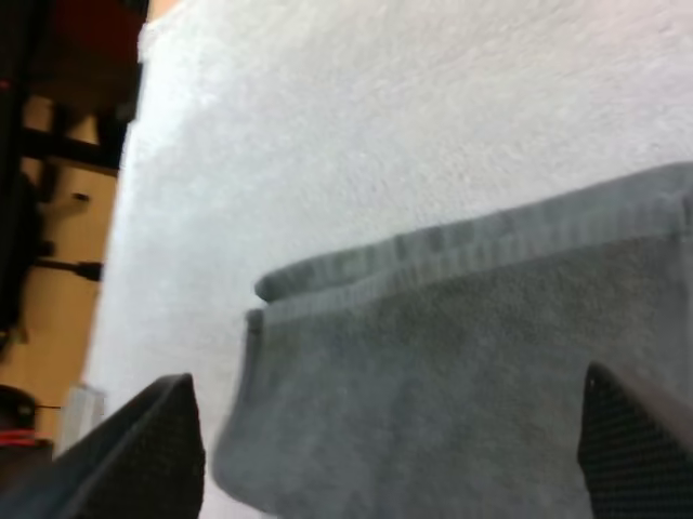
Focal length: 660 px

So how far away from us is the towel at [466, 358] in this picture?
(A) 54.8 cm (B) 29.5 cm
B
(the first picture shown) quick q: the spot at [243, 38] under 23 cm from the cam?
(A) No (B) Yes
A
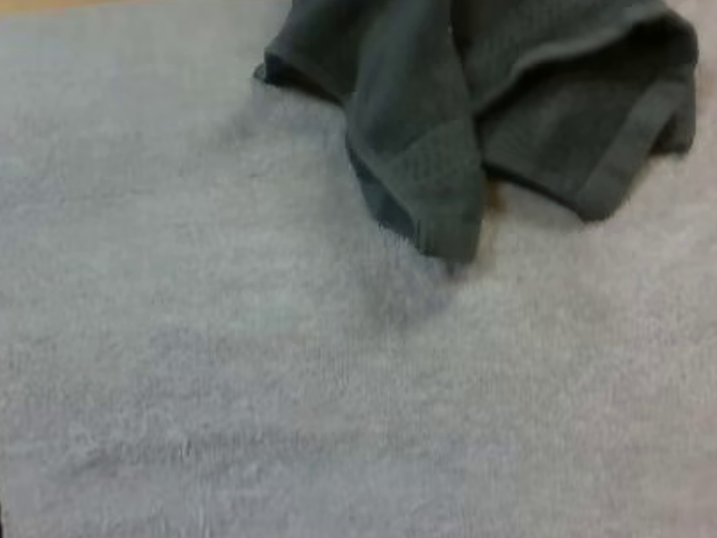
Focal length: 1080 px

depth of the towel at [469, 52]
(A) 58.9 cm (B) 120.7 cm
A
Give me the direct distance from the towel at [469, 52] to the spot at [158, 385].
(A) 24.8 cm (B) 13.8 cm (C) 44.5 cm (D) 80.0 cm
A
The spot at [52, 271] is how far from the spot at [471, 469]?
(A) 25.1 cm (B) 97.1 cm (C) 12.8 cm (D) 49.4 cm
A
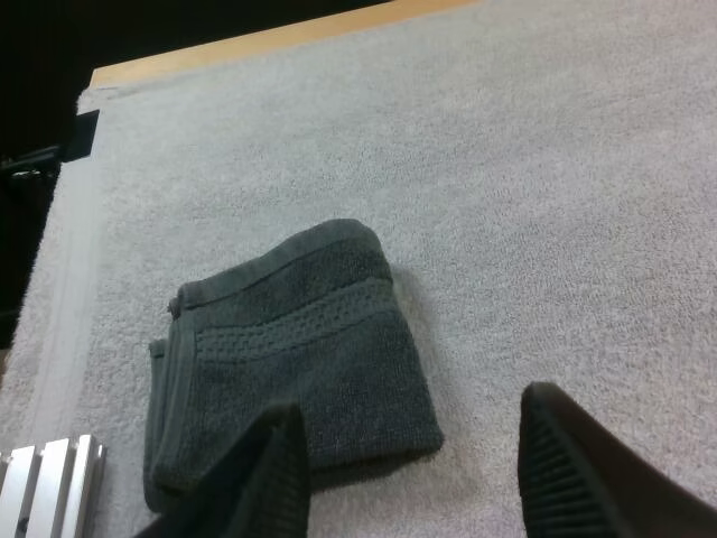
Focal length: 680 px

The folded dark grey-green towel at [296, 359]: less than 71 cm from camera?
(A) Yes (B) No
A
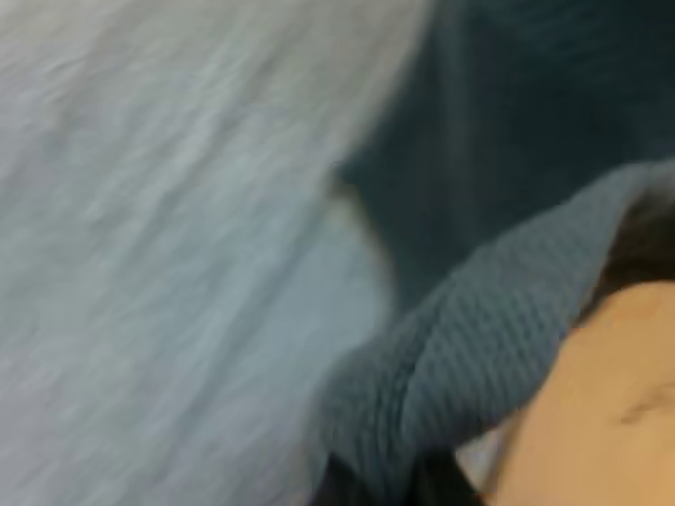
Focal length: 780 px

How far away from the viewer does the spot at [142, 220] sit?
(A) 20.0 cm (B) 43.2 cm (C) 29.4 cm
B
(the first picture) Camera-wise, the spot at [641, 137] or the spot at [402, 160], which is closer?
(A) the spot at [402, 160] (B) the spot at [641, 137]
B
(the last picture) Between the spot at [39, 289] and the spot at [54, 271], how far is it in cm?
1.2 cm
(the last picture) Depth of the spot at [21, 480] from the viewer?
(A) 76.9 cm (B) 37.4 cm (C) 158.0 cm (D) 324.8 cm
B
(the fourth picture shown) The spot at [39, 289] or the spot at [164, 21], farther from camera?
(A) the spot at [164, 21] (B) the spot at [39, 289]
A
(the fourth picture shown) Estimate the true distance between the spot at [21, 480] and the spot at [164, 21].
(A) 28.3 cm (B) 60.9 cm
A
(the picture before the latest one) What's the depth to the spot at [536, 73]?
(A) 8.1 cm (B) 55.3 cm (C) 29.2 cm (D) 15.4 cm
B
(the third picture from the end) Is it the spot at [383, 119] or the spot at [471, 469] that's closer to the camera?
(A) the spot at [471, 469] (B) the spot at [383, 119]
A
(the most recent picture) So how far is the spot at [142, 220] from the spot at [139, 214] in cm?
0.4 cm
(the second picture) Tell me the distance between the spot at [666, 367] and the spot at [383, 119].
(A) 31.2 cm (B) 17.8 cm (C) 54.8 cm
B
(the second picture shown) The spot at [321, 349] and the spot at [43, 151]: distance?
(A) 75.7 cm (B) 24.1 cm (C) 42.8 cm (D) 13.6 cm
B
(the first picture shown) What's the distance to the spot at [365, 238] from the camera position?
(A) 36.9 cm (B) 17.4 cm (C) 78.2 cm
A
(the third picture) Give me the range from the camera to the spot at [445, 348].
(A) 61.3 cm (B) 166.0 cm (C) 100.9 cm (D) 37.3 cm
D
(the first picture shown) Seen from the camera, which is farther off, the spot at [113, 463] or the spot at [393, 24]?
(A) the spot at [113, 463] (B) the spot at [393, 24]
B
